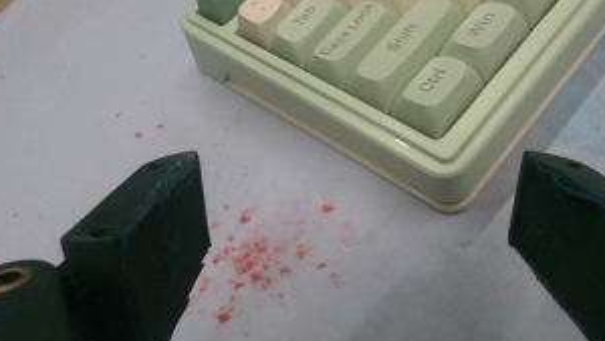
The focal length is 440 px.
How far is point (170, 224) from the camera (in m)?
0.09
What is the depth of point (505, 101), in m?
0.12
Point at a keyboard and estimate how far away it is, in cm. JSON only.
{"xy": [416, 61], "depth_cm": 13.2}
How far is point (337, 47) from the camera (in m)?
0.14
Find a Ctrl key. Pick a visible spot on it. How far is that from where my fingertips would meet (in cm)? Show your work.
Where the fingertips would meet: at (356, 189), depth ≈ 10.8 cm
Ctrl key: at (442, 91), depth ≈ 12.2 cm
Forward = object depth - fingertip depth = 12.2 - 10.8 = 1.4 cm
Right of the fingertips ≈ 2.5 cm
Down from the fingertips ≈ -2.8 cm
Straight-line distance = sqrt(forward^2 + right^2 + down^2) = sqrt(1.4^2 + 2.5^2 + (-2.8)^2) = 4.0 cm
